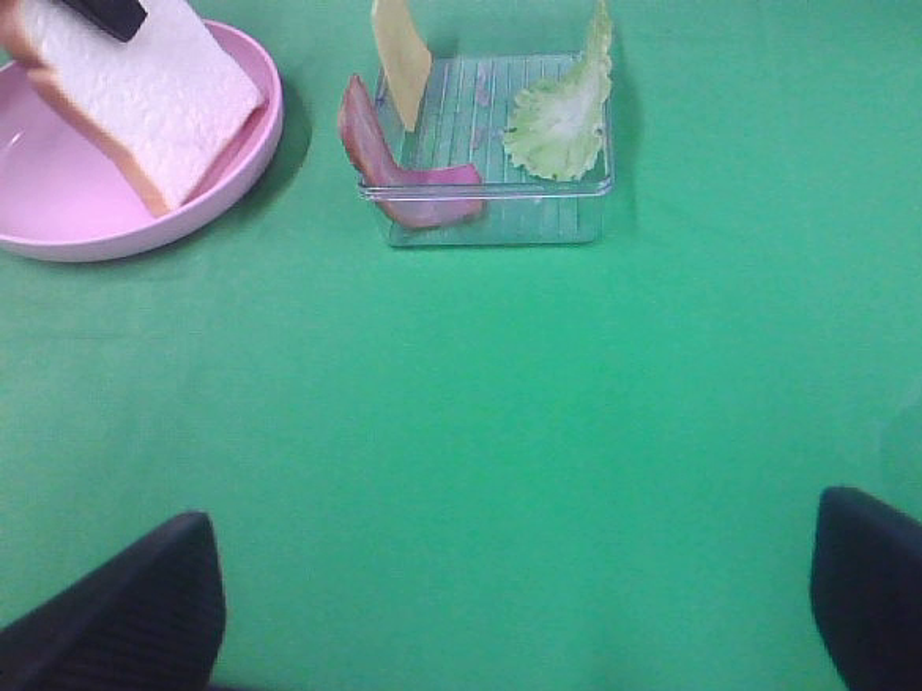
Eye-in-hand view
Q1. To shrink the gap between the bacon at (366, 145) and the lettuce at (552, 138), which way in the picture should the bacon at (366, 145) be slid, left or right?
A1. Right

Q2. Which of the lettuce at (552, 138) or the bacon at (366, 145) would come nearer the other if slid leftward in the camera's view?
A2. The lettuce

